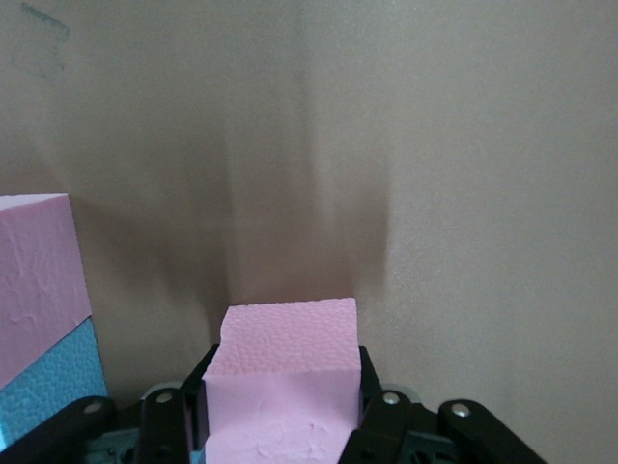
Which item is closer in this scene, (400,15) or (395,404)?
(395,404)

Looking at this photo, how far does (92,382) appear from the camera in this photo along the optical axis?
0.18 metres

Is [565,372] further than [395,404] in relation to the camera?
Yes

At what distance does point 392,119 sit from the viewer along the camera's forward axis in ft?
0.51

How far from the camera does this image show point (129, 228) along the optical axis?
0.17 metres

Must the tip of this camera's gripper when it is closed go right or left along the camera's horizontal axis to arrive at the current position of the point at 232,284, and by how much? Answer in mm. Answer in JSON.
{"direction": "left", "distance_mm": 27}

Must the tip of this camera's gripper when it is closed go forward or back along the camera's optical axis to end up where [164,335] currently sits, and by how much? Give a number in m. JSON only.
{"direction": "forward", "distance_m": 0.019}

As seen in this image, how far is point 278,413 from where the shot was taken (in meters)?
0.12

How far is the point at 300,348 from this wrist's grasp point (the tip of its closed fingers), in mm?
37

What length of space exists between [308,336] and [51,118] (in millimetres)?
142

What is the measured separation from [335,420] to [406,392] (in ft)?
0.09

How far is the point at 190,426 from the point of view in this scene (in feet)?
0.38

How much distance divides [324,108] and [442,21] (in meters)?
0.06

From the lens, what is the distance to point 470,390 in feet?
0.61

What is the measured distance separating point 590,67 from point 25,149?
24.0 cm

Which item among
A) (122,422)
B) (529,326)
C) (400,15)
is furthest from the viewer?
(529,326)

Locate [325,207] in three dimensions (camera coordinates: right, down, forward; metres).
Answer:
(0.006, -0.013, 0.166)

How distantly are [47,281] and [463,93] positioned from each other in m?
0.19

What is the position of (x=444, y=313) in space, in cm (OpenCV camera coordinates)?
(6.3, 3.7, 17.8)

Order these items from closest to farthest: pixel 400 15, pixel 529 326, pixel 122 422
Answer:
1. pixel 122 422
2. pixel 400 15
3. pixel 529 326

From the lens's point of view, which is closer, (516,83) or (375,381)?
(375,381)

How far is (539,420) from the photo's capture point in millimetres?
192

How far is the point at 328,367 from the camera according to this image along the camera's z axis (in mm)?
124

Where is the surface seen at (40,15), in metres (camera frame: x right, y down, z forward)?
(-0.109, -0.088, 0.149)

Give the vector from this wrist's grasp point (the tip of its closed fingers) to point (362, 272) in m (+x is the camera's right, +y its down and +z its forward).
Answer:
(0.034, -0.046, 0.009)

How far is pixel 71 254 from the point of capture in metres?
0.17

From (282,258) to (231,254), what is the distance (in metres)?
0.02
